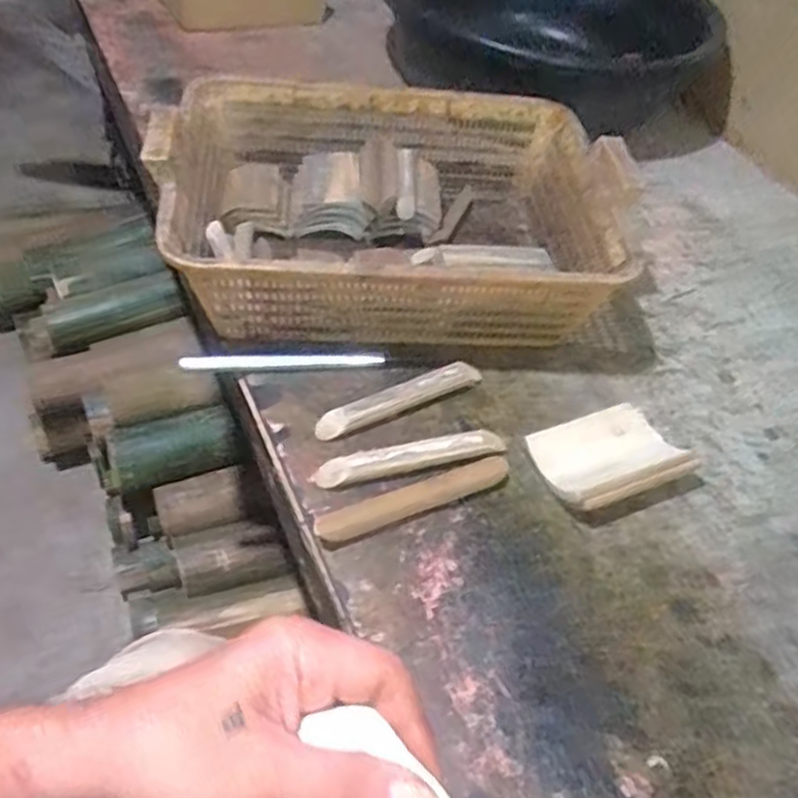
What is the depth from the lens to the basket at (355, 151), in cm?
71.7
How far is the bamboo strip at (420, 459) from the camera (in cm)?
57.2
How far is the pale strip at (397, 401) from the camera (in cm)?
61.4
